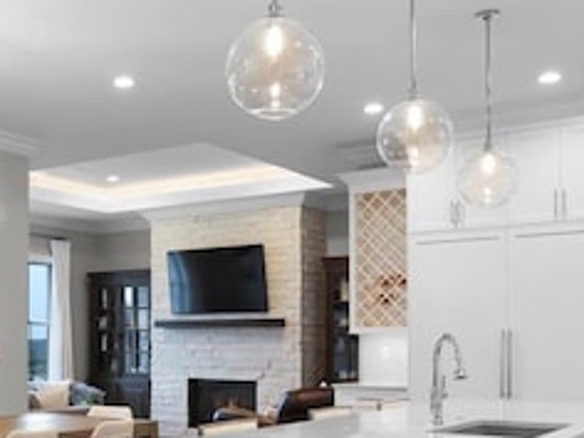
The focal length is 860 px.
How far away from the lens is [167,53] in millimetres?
5093

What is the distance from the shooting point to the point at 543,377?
634cm

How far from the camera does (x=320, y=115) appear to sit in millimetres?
6640

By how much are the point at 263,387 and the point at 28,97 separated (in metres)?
4.99

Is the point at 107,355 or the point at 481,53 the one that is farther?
the point at 107,355

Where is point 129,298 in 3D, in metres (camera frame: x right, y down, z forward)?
(-2.17, 1.05, 11.35)

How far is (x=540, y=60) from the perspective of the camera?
5653 mm

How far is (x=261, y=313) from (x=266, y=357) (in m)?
0.53

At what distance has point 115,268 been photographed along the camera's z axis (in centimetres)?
1166

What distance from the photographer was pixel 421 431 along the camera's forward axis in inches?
133

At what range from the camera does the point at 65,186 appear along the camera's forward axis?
989 centimetres

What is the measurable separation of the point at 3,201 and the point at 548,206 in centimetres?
407

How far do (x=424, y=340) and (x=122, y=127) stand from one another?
2.82 meters

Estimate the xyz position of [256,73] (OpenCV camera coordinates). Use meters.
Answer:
(-0.13, -0.44, 2.77)

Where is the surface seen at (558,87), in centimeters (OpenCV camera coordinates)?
(167, -81, 623)

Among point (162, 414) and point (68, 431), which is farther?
point (162, 414)

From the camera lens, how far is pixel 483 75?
5.88 meters

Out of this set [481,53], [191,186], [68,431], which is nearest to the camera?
[68,431]

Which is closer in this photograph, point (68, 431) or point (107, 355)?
point (68, 431)

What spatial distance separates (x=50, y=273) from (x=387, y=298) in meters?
5.22

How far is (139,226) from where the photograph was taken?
455 inches

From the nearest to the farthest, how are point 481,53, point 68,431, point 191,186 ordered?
point 68,431, point 481,53, point 191,186

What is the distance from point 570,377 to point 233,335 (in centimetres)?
459
